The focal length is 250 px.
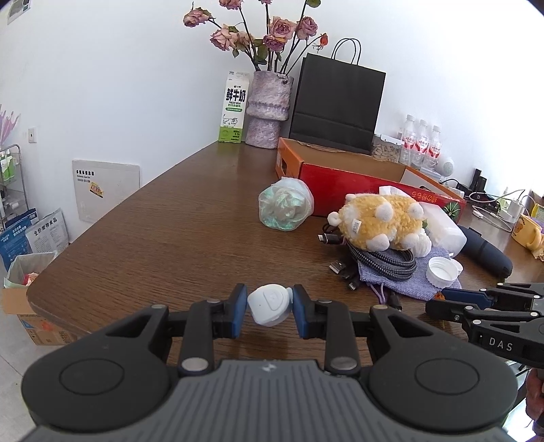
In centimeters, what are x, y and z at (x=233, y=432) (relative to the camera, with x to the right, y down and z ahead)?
(-0.7, 3.9, 3.6)

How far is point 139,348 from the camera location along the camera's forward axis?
2.37 inches

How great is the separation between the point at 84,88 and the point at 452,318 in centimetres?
133.5

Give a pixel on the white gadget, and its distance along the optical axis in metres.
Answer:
(270,305), 0.133 metres

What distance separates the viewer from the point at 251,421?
4.0 centimetres

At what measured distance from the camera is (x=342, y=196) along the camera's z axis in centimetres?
33.9

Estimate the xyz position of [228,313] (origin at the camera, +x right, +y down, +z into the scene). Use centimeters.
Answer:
(-1.7, 3.5, 10.0)

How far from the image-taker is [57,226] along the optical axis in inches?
40.54

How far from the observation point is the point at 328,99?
0.68 metres

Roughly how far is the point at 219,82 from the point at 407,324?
2.971ft

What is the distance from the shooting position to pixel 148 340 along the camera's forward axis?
66mm

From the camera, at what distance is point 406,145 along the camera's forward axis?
2.457 ft

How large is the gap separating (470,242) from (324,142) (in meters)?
0.53

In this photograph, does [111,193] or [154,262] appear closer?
[154,262]

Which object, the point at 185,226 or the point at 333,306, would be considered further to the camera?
the point at 185,226

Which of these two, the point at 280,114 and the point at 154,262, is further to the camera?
the point at 280,114

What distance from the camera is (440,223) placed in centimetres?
30.0

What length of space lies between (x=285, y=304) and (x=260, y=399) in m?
0.09
